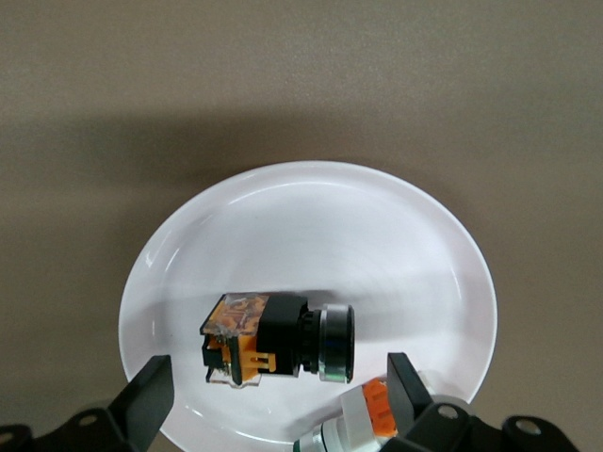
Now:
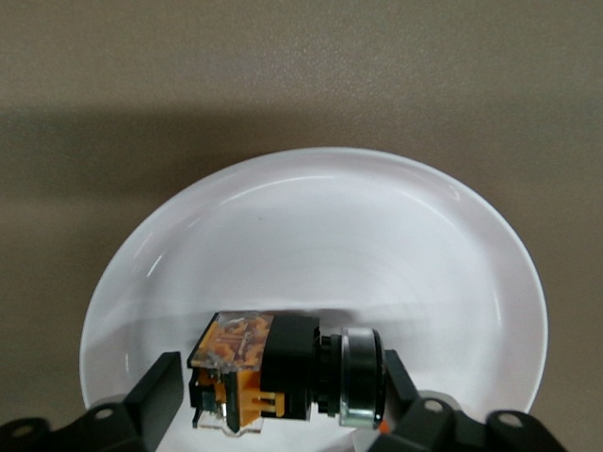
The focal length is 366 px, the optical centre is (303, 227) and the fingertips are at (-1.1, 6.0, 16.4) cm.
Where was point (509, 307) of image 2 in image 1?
[468, 289]
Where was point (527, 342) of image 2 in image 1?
[482, 317]
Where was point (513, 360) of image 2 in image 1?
[473, 331]
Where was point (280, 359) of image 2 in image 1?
[271, 328]
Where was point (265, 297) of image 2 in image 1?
[263, 280]
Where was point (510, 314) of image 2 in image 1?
[468, 294]
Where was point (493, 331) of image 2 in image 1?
[454, 309]
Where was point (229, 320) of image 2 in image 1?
[234, 300]
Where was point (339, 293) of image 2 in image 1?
[324, 277]
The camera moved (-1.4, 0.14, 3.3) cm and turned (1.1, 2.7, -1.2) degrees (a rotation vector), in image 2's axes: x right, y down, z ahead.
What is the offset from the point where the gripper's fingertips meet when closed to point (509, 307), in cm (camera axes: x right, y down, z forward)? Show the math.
Same point in image 1: (468, 289)
Lens distortion: small
With the camera's turn undone = (468, 289) rotated by (-1.1, -2.7, 1.2) degrees = (447, 298)
Shift in x = 447 - 509 = -62 px
Pixels from centre = 447 - 303 = 144 px
Depth = (focal length × move right - pixels from centre × move ahead) / shift = (366 × (-1.4) - 144 × 3.3) / (-62) = (-512.4 - 475.2) / (-62) = -987.6 / (-62) = 15.9 cm
Right of the camera = (x - centre x) × depth / focal length = (509 - 303) × 15.9 / 366 = 8.9 cm
Down from the camera = (y - centre y) × depth / focal length = (307 - 227) × 15.9 / 366 = 3.5 cm
Offset = (right, down, depth) - fingertips = (8.9, 3.5, 15.9) - (-1.1, 6.0, 16.4) = (10.0, -2.5, -0.5) cm
Would closing now pinch that exact spot? no
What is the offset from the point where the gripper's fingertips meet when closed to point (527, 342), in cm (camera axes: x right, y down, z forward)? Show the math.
Same point in image 1: (482, 317)
Lens distortion: small
With the camera's turn undone = (482, 317) rotated by (-1.1, -2.7, 1.2) degrees = (460, 326)
Shift in x = 460 - 527 = -67 px
Pixels from centre = 460 - 303 = 157 px
Depth = (focal length × move right - pixels from centre × move ahead) / shift = (366 × (-1.4) - 157 × 3.3) / (-67) = (-512.4 - 518.1) / (-67) = -1030.5 / (-67) = 15.4 cm
Right of the camera = (x - centre x) × depth / focal length = (527 - 303) × 15.4 / 366 = 9.4 cm
Down from the camera = (y - centre y) × depth / focal length = (342 - 227) × 15.4 / 366 = 4.8 cm
Offset = (right, down, depth) - fingertips = (9.4, 4.8, 15.4) - (-1.1, 6.0, 16.4) = (10.5, -1.2, -1.0) cm
Would closing now pinch that exact spot? no
